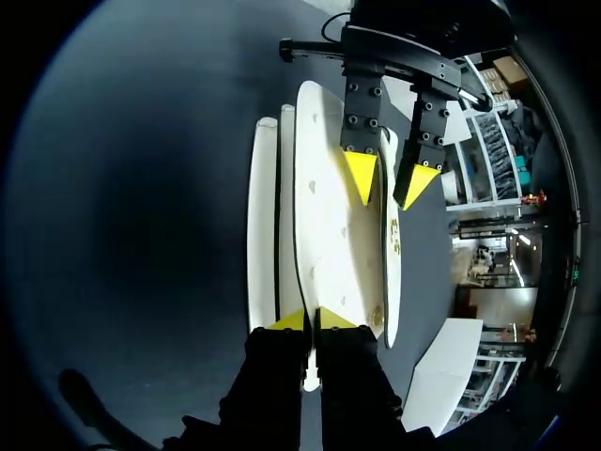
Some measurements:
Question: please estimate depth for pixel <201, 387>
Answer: Pixel <201, 387> is at a depth of 9.8 cm.

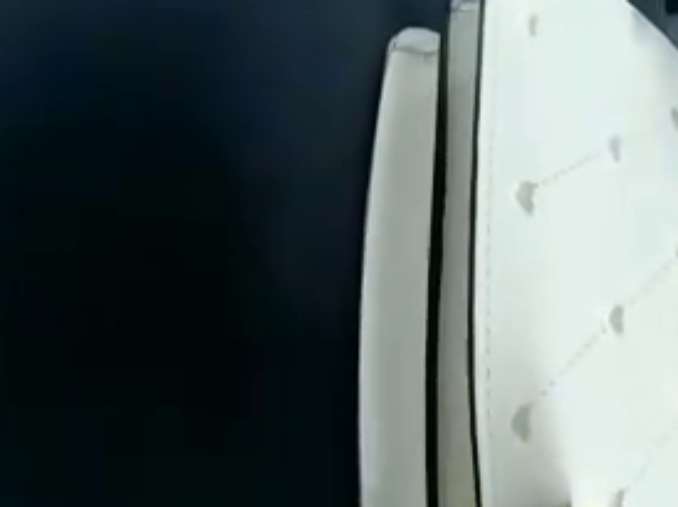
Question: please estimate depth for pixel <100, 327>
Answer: Pixel <100, 327> is at a depth of 12.5 cm.

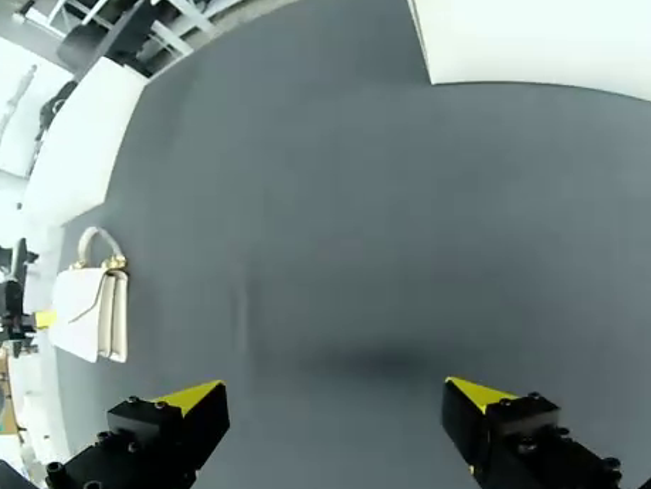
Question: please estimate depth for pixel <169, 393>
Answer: Pixel <169, 393> is at a depth of 29.3 cm.

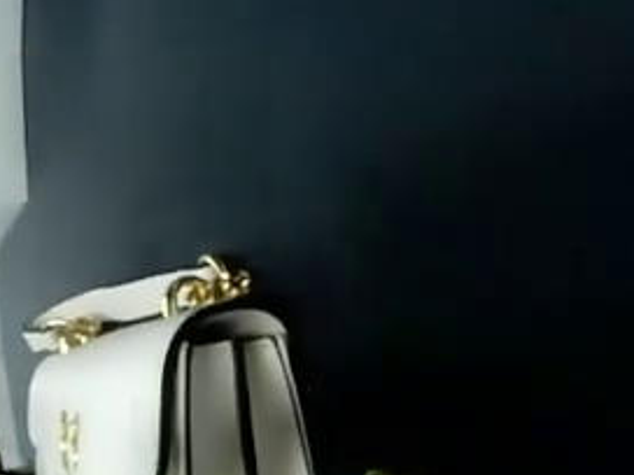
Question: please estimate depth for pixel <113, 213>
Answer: Pixel <113, 213> is at a depth of 28.7 cm.

